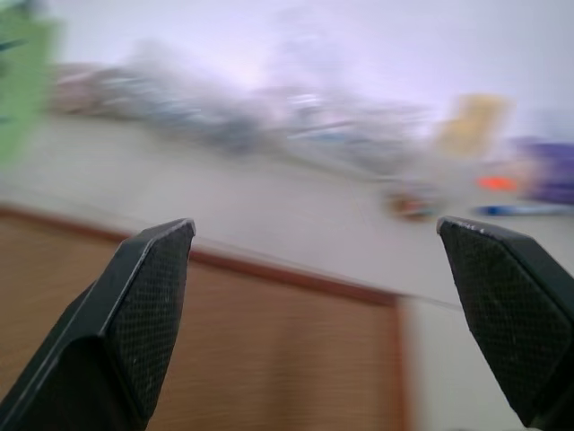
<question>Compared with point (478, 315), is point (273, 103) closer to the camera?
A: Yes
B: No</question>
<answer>B</answer>
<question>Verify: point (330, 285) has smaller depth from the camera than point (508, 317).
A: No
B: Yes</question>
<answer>A</answer>
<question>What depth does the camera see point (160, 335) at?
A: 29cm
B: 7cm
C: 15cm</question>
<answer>B</answer>
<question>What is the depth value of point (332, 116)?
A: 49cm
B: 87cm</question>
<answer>A</answer>
